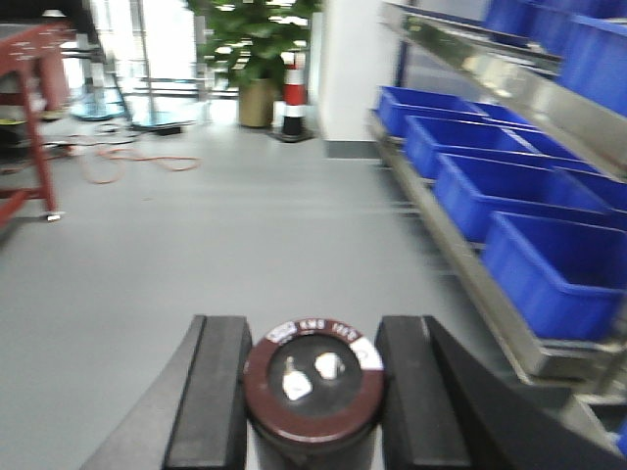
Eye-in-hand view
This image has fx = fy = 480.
> Does pixel (205,286) appear deeper in the image than pixel (520,79)? Return a boolean.
True
> i need the depth for the point at (313,387)
No need to be exact.
Around 0.1 meters.
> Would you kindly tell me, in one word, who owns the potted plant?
Unknown
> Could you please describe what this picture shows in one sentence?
A dark gripper holds a rounded, shiny dark brown object with a pale top in front of an indoor space with a grey floor, blue bins on metal racks to the right, a red frame to the left, and a potted plant and a striped cone in the background.
